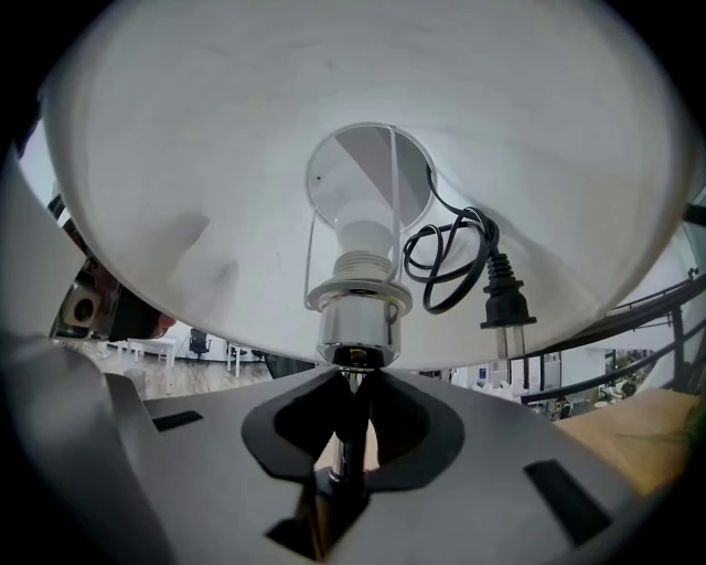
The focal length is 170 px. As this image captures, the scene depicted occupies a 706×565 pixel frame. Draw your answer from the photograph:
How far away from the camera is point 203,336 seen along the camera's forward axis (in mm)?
4028
